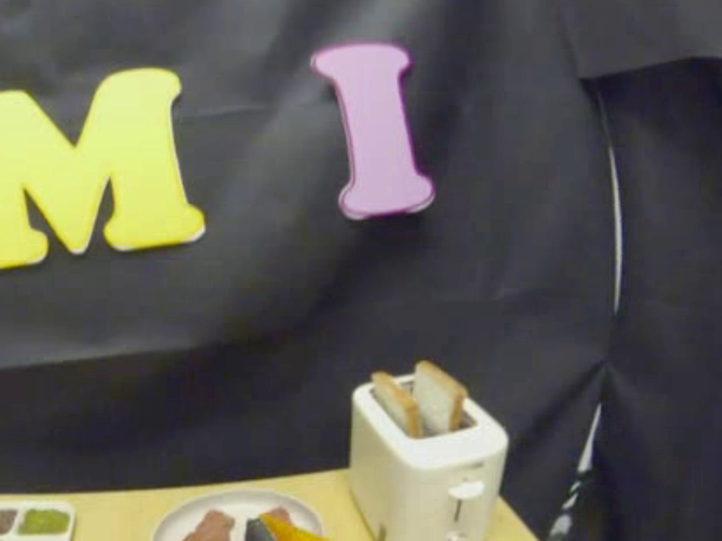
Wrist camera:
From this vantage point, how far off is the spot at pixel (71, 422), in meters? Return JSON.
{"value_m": 0.757}
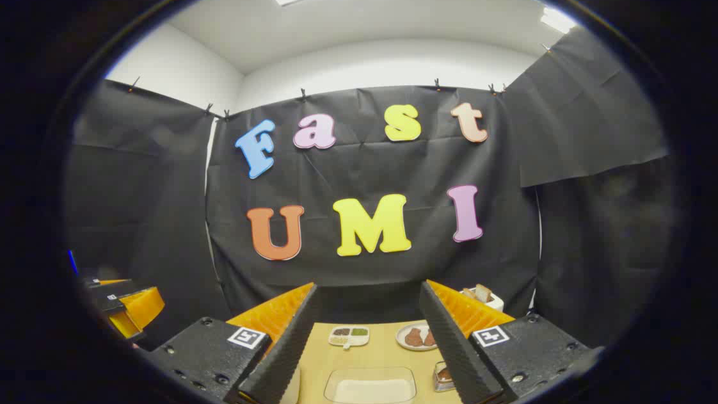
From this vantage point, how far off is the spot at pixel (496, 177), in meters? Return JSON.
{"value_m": 0.959}
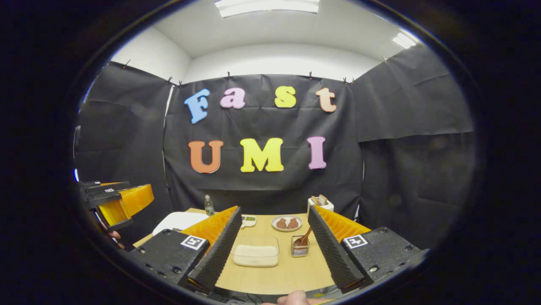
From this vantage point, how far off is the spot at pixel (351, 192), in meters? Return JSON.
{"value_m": 1.087}
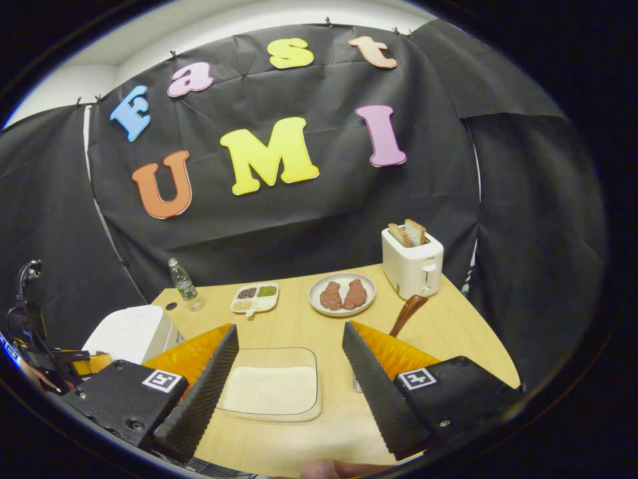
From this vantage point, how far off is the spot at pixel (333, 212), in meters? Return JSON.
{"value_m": 0.847}
